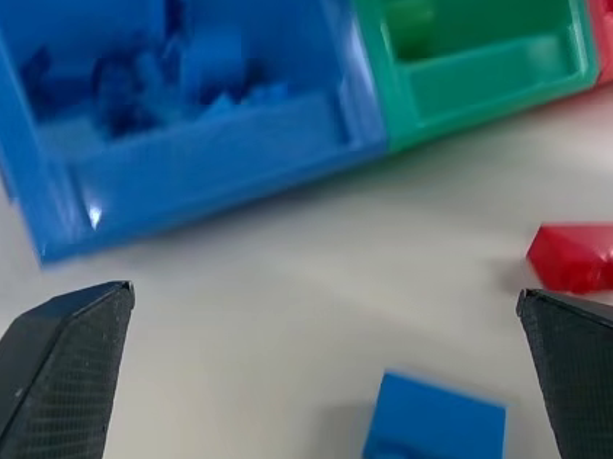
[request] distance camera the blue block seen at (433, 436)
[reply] 13.3 cm
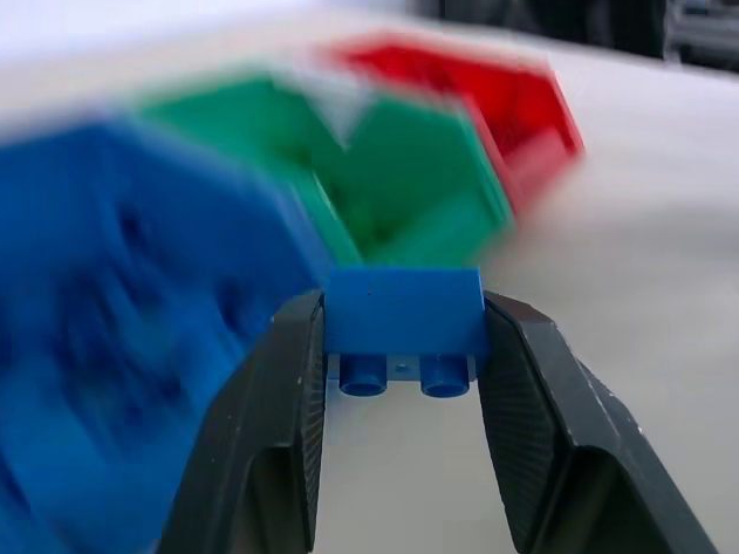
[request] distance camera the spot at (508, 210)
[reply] 24.1 cm
